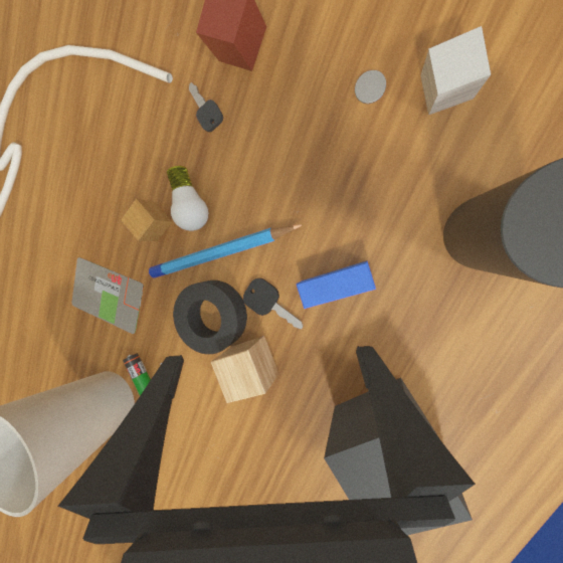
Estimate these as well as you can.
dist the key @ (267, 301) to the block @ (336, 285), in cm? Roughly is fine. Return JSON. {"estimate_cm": 6}
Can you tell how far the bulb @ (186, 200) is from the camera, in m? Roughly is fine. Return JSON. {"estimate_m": 0.21}
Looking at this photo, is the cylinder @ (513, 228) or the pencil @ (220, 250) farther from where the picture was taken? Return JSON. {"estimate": "pencil"}
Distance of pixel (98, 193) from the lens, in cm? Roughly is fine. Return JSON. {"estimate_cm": 27}
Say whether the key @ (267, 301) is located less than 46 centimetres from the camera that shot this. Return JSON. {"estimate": true}
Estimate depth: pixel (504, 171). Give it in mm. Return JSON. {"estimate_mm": 169}
